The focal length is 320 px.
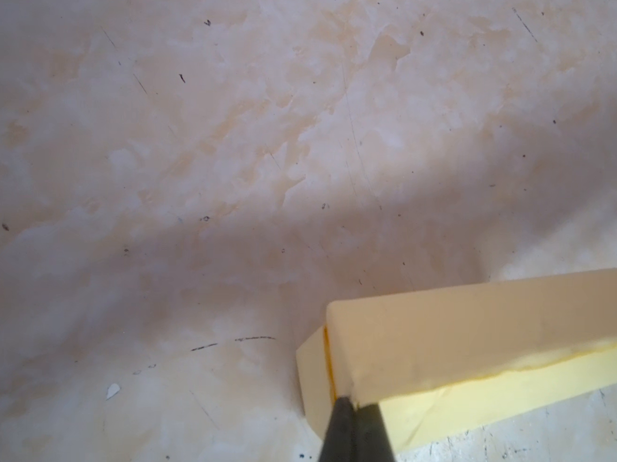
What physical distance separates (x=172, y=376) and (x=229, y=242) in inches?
3.08

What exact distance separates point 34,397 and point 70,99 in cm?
16.0

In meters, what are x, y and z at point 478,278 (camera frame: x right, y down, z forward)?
(0.134, 0.034, 0.231)

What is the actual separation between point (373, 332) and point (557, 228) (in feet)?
0.818

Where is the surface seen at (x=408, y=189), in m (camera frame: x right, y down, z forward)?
(0.079, -0.031, 0.240)

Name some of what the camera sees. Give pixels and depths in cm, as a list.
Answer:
- box [474, 333]: 10.4 cm

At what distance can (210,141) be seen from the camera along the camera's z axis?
0.228 m

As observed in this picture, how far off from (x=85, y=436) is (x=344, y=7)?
0.325m

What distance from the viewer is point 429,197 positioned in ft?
0.791

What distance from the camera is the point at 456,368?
0.298ft

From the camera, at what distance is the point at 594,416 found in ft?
0.714

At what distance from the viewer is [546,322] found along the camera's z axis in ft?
0.357

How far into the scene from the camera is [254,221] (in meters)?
0.219

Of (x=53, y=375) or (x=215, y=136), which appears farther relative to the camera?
(x=215, y=136)

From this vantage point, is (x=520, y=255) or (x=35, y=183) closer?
(x=35, y=183)

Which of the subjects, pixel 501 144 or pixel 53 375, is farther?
pixel 501 144

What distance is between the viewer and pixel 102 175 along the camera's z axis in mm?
214

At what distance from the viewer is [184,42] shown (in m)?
0.242
